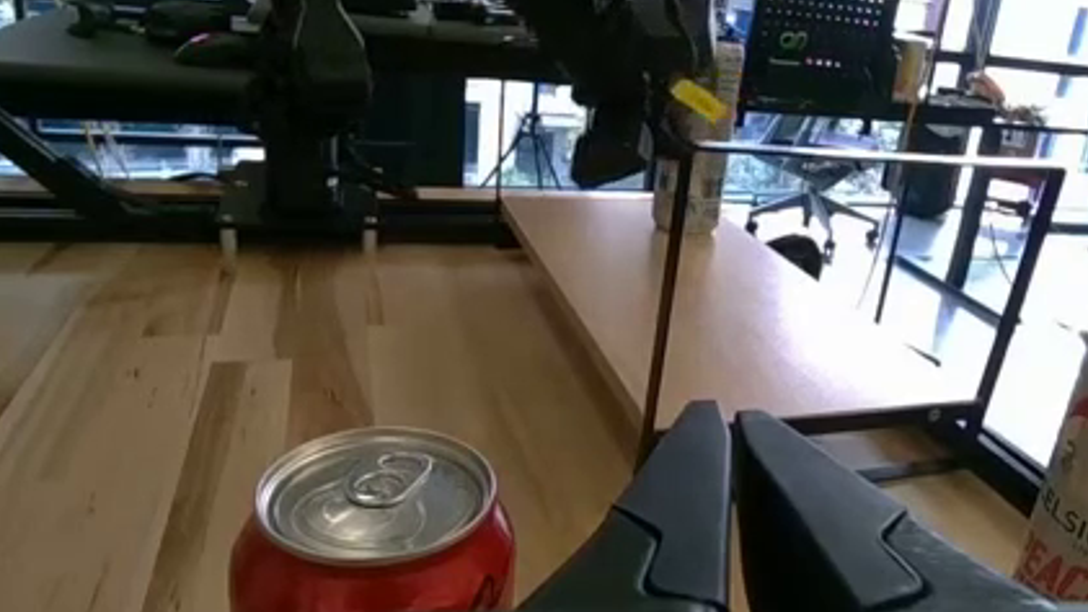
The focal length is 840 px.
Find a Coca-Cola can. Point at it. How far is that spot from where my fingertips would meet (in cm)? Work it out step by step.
Where the fingertips would meet: pixel (753, 441), depth: about 10.9 cm
Coca-Cola can: pixel (378, 528), depth: about 18.3 cm
Forward = object depth - fingertip depth = 18.3 - 10.9 = 7.4 cm
Right of the fingertips: about -7.5 cm
Down from the fingertips: about 3.2 cm
Distance = sqrt(forward^2 + right^2 + down^2) = sqrt(7.4^2 + (-7.5)^2 + 3.2^2) = 11.0 cm
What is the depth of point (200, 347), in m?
0.507
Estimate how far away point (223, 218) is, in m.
0.654
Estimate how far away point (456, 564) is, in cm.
18.1
